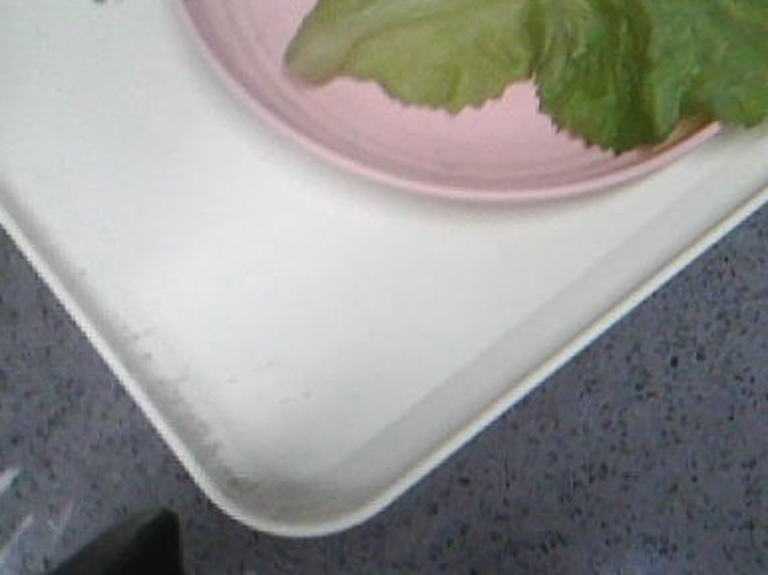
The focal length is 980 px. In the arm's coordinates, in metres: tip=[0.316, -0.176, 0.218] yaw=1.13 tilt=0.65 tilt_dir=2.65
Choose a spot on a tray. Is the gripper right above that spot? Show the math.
Tray: at (313, 327)
Going straight down, the gripper lands at: (438, 573)
Gap right in the image: about -0.036 m
Gap up in the image: about 0.068 m
Image right, in the arm's axes = (cos(yaw), sin(yaw)) = (cos(1.13), sin(1.13)) = (0.427, 0.904)
Image up, in the arm's axes = (-sin(yaw), cos(yaw)) = (-0.904, 0.427)
Move = gap right * image right + gap up * image up = -0.036 * (0.427, 0.904) + 0.068 * (-0.904, 0.427) = (-0.077, -0.004) m
Target = tip + move = (0.316, -0.176) + (-0.077, -0.004) = (0.239, -0.180) m
Distance to move = sqrt((-0.077)^2 + (-0.004)^2) = 0.077 m
Lined up (within 0.02 m)? 0.077 >= 0.02, so no
